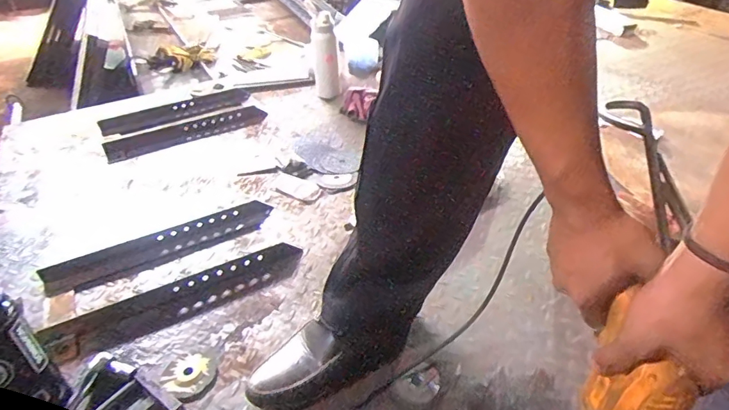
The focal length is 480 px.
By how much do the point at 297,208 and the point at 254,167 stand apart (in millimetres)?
227

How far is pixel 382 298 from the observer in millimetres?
661

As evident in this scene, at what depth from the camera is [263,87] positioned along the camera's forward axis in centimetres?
167.2

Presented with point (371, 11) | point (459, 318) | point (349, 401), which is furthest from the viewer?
point (371, 11)

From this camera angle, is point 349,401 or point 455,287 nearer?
point 349,401

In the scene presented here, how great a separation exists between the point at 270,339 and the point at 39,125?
111.4 centimetres

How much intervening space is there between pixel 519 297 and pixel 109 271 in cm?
77.0

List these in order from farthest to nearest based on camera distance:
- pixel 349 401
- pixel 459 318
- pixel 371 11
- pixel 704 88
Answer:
1. pixel 371 11
2. pixel 704 88
3. pixel 459 318
4. pixel 349 401

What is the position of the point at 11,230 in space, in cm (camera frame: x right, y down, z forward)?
(-78.3, 5.6, 105.8)

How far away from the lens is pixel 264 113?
1.482 meters

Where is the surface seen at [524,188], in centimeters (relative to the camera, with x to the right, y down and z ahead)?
(36.5, -3.7, 108.6)

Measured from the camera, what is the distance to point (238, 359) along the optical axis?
2.515ft

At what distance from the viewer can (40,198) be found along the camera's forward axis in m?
1.161

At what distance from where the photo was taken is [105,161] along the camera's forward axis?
129.5 centimetres

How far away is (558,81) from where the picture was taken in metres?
0.354

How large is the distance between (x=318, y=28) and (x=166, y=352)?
1.041 meters

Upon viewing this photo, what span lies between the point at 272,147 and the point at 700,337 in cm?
109.6

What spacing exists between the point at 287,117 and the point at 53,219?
0.682 metres

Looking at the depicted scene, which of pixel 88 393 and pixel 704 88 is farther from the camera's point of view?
pixel 704 88

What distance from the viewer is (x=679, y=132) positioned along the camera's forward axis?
4.263 ft

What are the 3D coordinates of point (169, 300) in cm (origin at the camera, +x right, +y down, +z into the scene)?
(-34.9, 17.0, 85.5)

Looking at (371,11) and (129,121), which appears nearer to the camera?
(129,121)

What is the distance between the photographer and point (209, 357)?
30.14 inches
